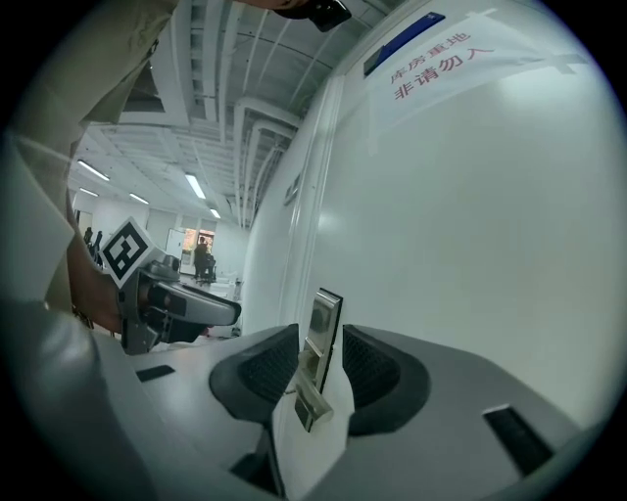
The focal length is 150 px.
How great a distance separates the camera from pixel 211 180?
220.7cm

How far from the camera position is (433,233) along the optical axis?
0.123 meters

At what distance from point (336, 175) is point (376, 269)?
24.3cm

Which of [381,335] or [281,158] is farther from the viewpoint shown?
[281,158]

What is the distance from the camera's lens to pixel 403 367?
0.051 m

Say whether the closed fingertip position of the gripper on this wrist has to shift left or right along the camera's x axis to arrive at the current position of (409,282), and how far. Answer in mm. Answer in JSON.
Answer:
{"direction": "right", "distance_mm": 105}

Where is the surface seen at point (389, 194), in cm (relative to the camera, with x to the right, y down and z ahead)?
(9.7, -8.3, 17.8)

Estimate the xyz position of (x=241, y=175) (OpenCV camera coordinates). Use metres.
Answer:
(-1.082, -1.169, 1.852)

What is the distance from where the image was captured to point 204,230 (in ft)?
12.310

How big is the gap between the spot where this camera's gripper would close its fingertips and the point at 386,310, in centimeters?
10.2

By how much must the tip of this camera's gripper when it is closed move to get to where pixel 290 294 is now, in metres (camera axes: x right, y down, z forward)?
(-0.062, 0.048, 0.280)

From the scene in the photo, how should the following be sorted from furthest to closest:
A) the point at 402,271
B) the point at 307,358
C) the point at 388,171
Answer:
the point at 307,358
the point at 388,171
the point at 402,271

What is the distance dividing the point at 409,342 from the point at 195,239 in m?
5.181

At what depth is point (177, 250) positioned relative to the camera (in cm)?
314.0

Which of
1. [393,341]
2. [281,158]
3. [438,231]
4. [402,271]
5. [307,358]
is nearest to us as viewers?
[393,341]

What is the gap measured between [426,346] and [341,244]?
210 mm

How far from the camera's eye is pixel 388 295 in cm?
16.0

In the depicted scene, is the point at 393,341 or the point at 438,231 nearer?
the point at 393,341

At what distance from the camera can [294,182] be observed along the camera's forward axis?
1.962ft

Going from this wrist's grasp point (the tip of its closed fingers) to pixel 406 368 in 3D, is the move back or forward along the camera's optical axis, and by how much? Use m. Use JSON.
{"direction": "back", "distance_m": 0.057}

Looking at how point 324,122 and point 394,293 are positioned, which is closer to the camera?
point 394,293

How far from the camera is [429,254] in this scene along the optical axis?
0.408 feet

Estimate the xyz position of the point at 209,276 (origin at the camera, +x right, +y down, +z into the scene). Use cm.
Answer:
(-302.8, 56.4, 363.7)

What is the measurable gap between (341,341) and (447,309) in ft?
0.528

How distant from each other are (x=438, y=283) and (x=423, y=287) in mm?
15

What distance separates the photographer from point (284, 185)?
32.88 inches

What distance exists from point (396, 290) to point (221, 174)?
9.612 feet
